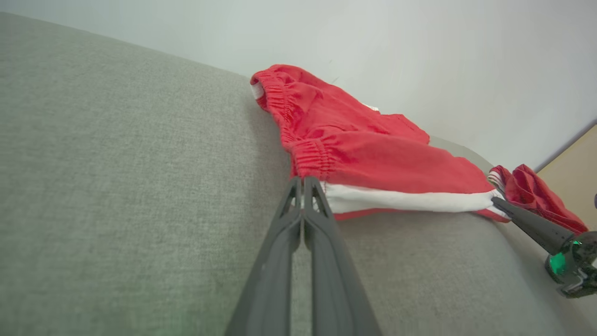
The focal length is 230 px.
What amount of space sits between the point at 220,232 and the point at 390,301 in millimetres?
106

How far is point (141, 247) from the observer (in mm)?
100

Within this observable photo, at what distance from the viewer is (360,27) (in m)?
0.470

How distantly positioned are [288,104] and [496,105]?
2.825 feet

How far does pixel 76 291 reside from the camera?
3.18 inches

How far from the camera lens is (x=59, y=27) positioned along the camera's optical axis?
0.742ft

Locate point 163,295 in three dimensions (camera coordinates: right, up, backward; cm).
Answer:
(-5.5, -5.4, -9.2)

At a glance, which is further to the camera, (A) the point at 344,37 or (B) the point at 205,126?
(A) the point at 344,37

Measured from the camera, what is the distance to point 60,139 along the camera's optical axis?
0.401 feet

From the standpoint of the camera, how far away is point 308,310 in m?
0.110

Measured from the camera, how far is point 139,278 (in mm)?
92

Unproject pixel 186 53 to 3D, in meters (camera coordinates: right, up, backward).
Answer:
(-0.206, 0.204, -0.422)

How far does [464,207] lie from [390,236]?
0.403 feet

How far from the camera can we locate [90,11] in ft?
1.129

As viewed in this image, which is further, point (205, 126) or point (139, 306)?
point (205, 126)

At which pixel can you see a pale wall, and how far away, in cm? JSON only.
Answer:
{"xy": [419, 56], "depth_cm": 54.5}

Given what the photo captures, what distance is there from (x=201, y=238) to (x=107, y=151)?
0.252ft

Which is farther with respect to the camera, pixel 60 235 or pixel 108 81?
pixel 108 81
